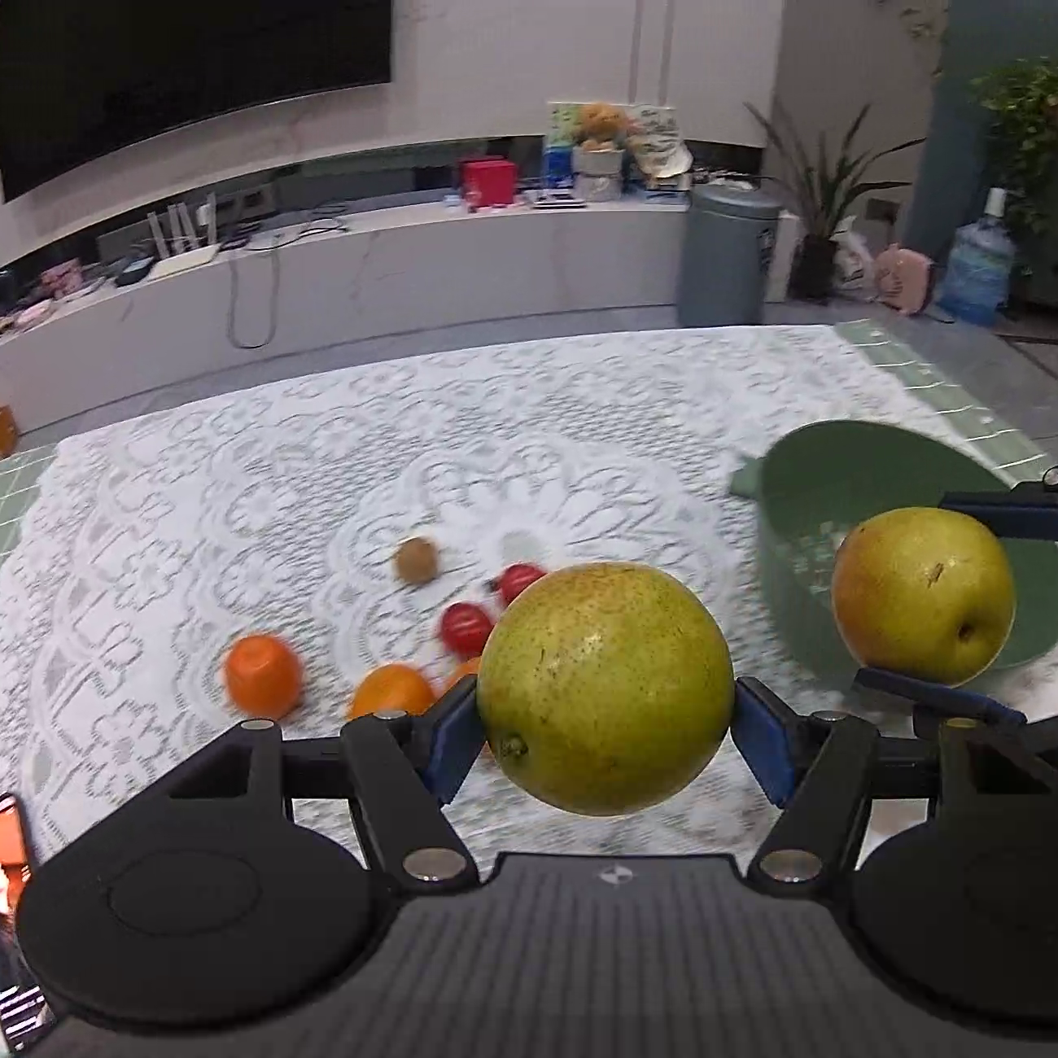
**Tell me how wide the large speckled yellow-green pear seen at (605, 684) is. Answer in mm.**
56

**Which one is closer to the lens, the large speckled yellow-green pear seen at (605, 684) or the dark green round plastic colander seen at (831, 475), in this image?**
large speckled yellow-green pear

